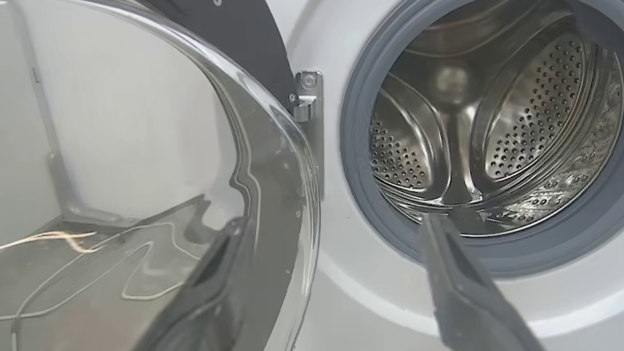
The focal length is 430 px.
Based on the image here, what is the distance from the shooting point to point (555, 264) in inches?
18.28

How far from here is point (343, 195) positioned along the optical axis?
48.2 cm

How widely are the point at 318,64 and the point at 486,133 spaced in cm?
47.8

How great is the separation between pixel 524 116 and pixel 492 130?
0.062 m

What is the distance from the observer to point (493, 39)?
726mm

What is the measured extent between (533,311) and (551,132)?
39.1 centimetres

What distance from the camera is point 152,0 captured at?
258 mm

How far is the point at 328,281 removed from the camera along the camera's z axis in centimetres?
50.5

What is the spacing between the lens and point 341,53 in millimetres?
429

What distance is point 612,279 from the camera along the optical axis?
0.455 meters

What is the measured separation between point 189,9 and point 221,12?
1.12 inches

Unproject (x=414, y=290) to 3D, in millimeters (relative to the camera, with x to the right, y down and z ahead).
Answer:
(127, 143, 507)

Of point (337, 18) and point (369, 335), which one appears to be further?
point (369, 335)

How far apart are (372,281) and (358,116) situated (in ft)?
0.675

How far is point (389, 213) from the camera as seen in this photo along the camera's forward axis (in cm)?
48.5

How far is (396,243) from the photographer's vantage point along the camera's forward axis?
1.613 ft

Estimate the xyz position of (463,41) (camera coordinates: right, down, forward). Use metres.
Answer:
(0.266, -0.234, 0.737)

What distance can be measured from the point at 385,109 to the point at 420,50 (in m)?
0.121

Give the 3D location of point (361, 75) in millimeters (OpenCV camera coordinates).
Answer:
(50, -100, 431)
